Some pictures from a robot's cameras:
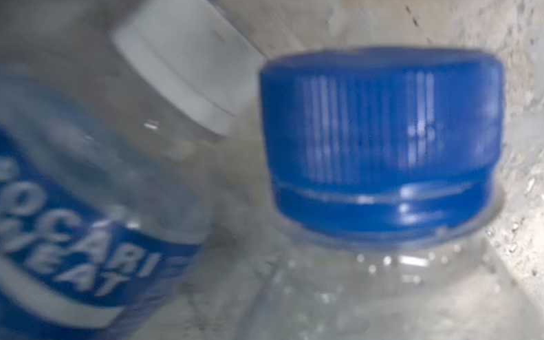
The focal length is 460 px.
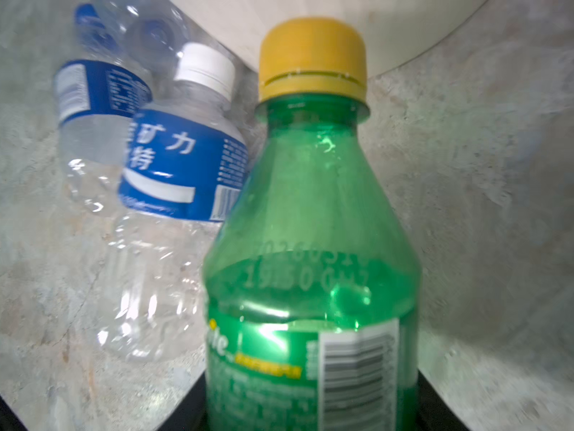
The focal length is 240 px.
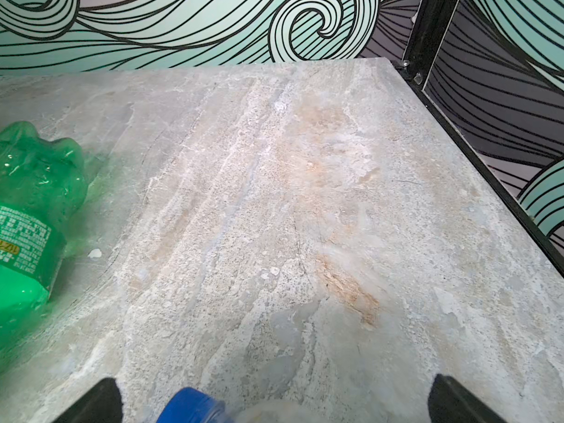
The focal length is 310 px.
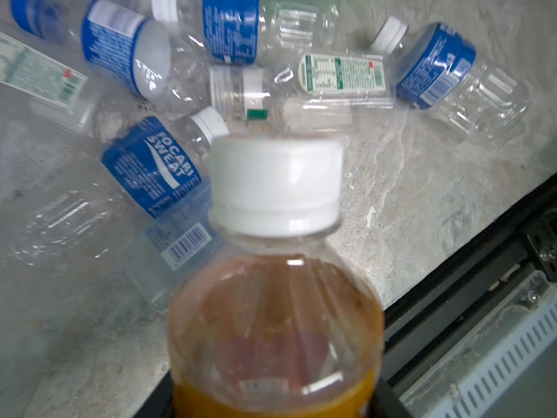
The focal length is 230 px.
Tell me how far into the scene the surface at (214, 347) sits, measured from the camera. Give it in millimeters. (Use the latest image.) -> Approx. 62 mm.
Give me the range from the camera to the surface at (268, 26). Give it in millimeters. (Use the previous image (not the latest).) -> Approx. 397 mm.
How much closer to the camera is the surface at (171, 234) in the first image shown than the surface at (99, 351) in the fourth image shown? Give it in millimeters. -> 77 mm.
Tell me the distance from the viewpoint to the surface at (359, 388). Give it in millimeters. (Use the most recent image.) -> Approx. 63 mm.
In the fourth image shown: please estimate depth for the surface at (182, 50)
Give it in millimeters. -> Approx. 188 mm.
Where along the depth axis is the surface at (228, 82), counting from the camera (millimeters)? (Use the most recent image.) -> Approx. 197 mm.
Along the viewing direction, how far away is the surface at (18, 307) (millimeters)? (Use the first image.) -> Approx. 103 mm.
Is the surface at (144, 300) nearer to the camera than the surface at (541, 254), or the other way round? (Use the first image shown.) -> The surface at (144, 300).
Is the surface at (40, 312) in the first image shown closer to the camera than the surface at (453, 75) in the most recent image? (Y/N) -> Y.
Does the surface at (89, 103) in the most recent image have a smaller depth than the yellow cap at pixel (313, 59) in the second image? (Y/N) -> N.
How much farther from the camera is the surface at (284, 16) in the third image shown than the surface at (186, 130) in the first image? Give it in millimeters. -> 279 mm.
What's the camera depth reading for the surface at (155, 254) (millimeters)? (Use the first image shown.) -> Approx. 108 mm.
